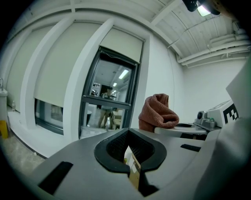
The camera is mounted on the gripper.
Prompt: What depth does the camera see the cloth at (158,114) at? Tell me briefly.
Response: Depth: 0.101 metres.

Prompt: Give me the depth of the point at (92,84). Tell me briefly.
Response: Approximately 0.935 metres.

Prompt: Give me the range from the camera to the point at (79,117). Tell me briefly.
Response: Approximately 0.664 metres.

